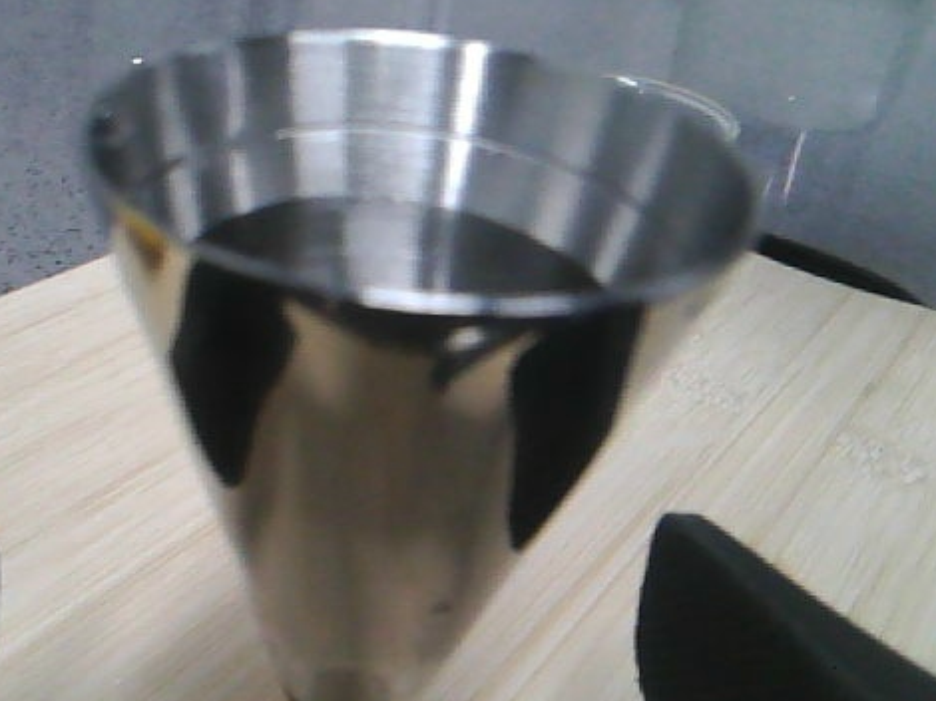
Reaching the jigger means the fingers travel 0.9 cm to the right, 3.9 cm up and 0.0 cm forward.
